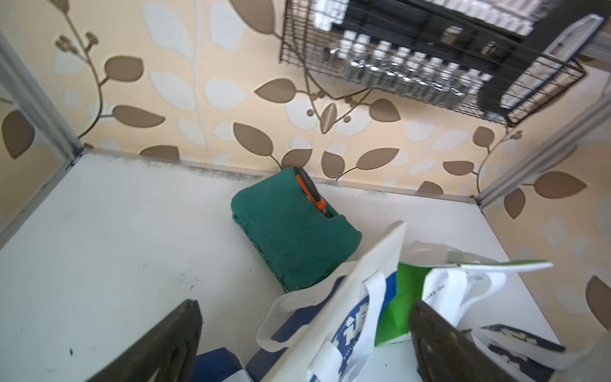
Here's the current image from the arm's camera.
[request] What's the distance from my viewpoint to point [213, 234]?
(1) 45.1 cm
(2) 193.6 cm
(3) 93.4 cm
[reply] 1
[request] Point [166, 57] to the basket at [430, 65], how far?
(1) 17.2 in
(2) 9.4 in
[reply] 1
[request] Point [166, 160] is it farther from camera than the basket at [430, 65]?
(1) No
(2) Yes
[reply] 2
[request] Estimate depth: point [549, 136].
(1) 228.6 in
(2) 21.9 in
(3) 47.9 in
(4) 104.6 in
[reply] 2
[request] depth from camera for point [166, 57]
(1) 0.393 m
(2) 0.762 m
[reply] 1
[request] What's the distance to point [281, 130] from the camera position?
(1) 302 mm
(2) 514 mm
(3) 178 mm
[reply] 2
